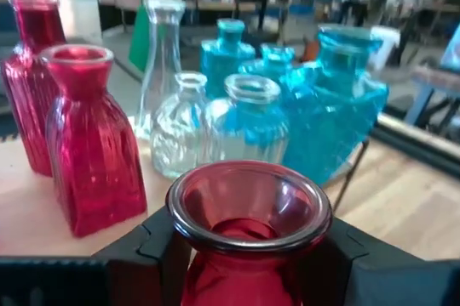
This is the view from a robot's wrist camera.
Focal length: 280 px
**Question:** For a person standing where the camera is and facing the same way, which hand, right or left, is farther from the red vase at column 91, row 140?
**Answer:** Right

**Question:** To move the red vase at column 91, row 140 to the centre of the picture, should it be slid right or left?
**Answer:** Right

